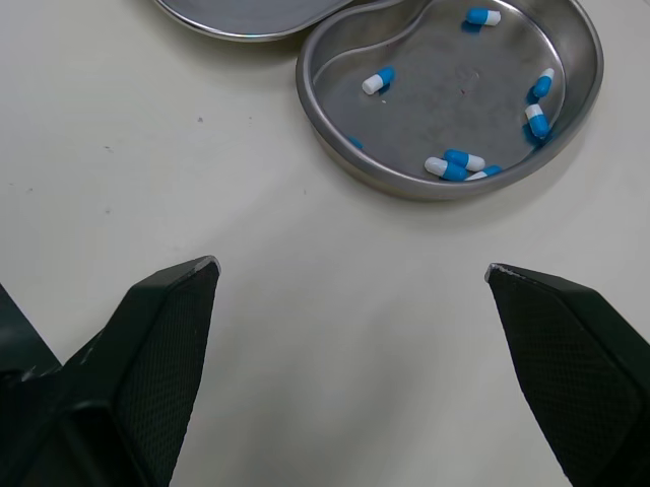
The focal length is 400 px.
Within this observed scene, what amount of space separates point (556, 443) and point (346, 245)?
0.11 m

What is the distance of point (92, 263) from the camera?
154 mm

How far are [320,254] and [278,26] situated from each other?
10.7 cm

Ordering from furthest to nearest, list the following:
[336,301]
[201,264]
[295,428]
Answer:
[336,301] → [295,428] → [201,264]

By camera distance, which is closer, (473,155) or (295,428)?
(295,428)

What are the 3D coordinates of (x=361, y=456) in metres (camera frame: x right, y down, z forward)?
(0.013, 0.078, 0.145)

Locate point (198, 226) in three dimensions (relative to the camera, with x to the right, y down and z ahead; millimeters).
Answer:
(-53, -8, 166)

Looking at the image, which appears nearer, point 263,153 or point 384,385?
point 384,385

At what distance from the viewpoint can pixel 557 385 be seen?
0.07m

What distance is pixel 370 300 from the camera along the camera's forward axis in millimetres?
166

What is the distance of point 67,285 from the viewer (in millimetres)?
150

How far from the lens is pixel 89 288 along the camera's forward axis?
0.15 m

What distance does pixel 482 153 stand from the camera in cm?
20.4

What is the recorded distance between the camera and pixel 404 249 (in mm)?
177

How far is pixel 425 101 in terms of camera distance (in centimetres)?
21.0

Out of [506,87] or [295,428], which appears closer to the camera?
[295,428]

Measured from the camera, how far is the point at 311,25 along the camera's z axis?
0.20 metres

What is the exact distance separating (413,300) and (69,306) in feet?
0.45

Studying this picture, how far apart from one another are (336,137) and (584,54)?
16.8 centimetres

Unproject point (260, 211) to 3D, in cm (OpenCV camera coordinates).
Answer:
(-2.8, -1.5, 17.3)

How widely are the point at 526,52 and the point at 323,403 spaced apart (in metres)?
0.23

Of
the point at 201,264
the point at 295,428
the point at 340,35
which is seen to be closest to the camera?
the point at 201,264

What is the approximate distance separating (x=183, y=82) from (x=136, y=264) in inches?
3.60
